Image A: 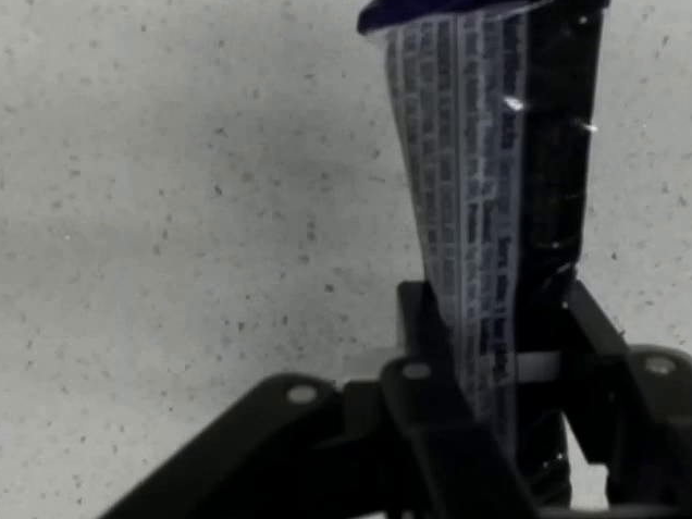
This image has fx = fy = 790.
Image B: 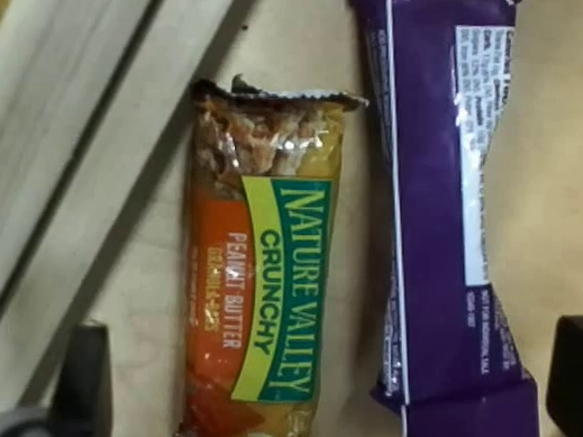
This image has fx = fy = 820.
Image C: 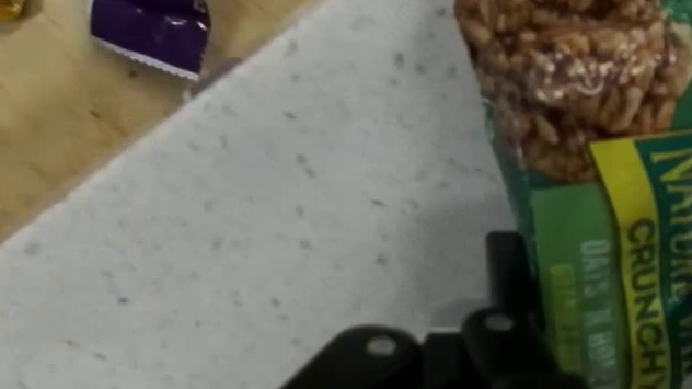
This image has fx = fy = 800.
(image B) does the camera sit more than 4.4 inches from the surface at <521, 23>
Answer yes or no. yes
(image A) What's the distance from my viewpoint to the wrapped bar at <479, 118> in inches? ~5.2 inches
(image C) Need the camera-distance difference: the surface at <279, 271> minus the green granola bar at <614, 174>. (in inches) ~2.2 inches
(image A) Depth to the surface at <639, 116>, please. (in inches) ~8.3 inches
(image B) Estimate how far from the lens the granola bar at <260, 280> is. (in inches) ~9.2 inches
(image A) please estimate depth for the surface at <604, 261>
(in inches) ~9.0 inches
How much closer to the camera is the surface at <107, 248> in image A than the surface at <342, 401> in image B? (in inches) 1.5 inches
